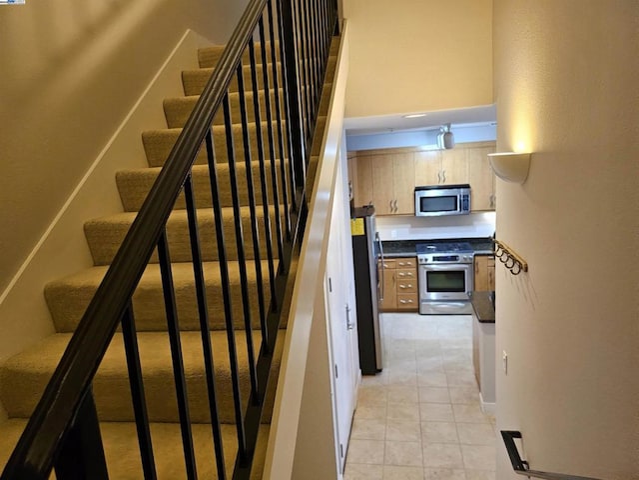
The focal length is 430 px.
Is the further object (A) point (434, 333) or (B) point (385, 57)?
(A) point (434, 333)

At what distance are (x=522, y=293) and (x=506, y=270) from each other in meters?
0.39

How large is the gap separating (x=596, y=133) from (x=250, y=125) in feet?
4.58

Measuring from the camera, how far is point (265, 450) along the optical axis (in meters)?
1.12

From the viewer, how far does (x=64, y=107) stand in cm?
181

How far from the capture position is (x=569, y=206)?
136 centimetres

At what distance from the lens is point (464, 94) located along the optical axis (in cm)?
270

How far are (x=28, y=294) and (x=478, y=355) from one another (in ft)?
13.0

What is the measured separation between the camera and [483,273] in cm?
618

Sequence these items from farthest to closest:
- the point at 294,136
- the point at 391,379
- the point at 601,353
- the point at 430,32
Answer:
the point at 391,379
the point at 430,32
the point at 294,136
the point at 601,353

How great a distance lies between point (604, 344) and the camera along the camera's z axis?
1121 millimetres

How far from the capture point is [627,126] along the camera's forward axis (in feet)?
3.15

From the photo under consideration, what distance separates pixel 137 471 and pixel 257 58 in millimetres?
2256

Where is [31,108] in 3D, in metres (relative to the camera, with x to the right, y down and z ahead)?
(-1.11, -0.50, 1.66)

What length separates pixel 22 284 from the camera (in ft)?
5.17

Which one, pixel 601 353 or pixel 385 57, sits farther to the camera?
pixel 385 57

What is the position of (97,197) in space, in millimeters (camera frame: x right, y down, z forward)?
(-1002, -191, 1946)

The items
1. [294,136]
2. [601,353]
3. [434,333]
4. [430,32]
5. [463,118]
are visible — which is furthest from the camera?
[434,333]

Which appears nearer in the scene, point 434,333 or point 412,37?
point 412,37

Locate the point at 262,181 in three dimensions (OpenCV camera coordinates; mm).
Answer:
(-169, -172, 1268)

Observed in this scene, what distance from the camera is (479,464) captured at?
343 cm

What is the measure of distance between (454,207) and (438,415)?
3.29 m

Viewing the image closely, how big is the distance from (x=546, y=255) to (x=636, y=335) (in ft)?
2.24
